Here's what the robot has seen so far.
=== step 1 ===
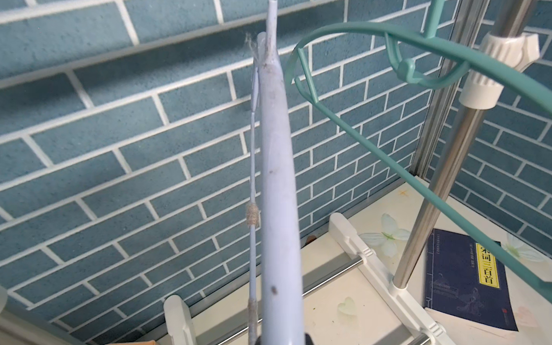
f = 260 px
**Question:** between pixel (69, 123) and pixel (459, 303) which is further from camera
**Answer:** pixel (459, 303)

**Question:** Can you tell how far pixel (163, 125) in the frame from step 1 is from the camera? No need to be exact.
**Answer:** 12in

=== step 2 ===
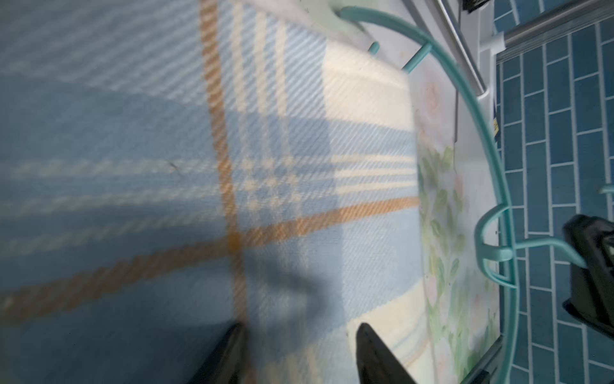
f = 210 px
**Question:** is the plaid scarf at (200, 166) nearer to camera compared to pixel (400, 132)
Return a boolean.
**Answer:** true

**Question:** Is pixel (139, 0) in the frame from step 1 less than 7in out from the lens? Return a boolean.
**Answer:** false

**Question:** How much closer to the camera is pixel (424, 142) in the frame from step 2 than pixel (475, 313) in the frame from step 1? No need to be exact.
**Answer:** 5in

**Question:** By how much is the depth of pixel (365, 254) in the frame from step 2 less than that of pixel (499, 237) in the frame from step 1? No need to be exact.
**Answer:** 16in

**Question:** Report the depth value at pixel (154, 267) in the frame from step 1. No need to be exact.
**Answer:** 15in

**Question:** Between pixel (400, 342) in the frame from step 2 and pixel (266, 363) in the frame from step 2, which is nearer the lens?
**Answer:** pixel (266, 363) in the frame from step 2

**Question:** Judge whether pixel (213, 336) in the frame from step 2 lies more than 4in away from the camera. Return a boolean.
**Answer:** false

